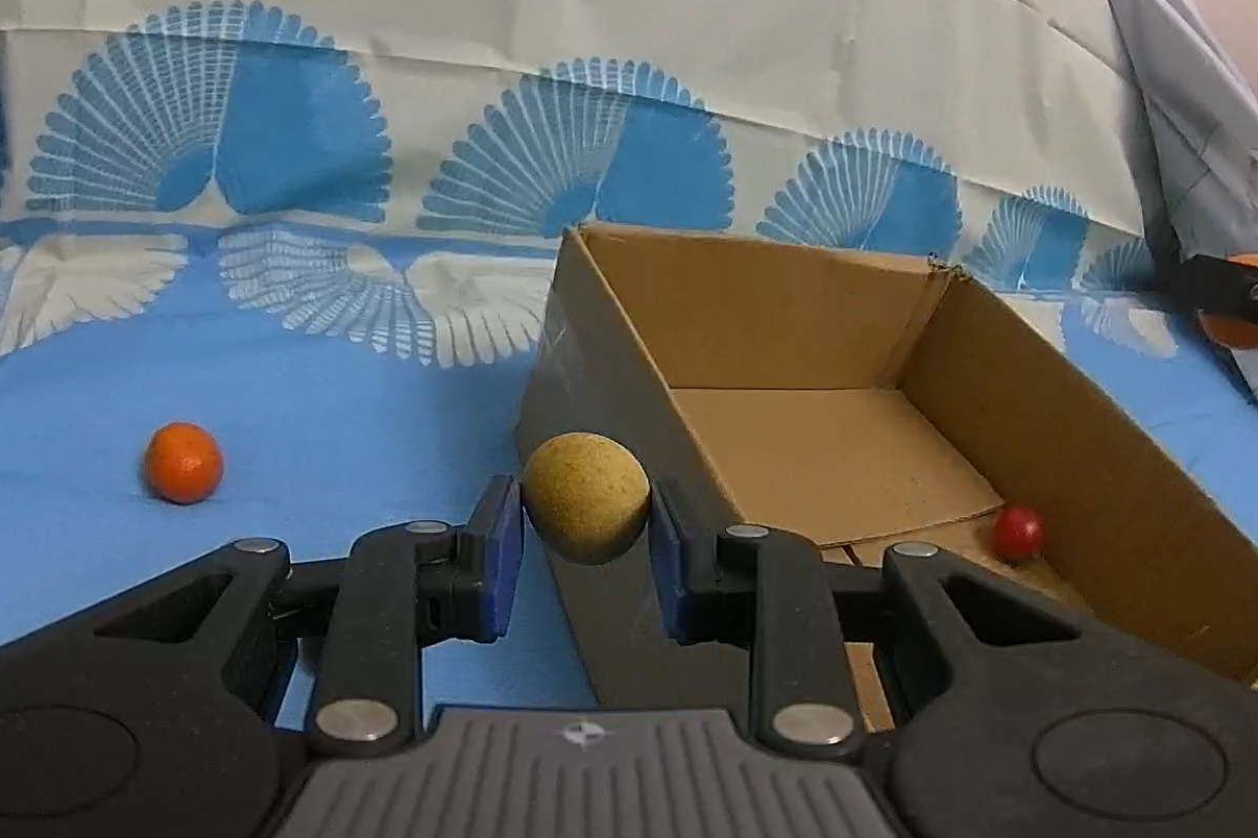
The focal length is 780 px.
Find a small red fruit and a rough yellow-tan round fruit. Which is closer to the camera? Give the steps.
Small red fruit: at (1017, 530), depth ≈ 38.6 cm
Rough yellow-tan round fruit: at (585, 498), depth ≈ 14.0 cm
Comparison: 14.0 < 38.6
Closer to the camera: rough yellow-tan round fruit
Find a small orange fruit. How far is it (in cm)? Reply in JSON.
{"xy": [185, 462], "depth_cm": 32.4}
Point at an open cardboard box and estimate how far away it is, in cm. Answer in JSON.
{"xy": [1080, 445], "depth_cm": 38.4}
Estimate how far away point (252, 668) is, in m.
0.071
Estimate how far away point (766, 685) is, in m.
0.066
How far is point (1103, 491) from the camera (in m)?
0.365
